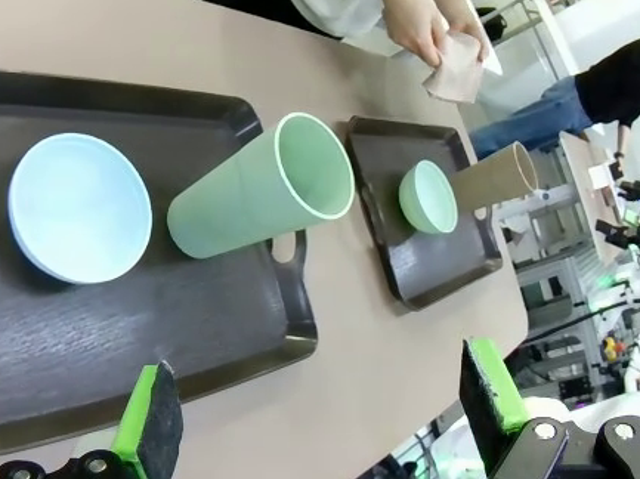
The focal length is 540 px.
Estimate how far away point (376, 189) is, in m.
0.797
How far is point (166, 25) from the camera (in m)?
0.642
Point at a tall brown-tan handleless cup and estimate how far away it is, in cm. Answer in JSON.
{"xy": [506, 176], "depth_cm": 78.5}
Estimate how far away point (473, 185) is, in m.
0.825
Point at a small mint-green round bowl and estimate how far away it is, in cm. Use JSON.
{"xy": [427, 200], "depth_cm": 79.3}
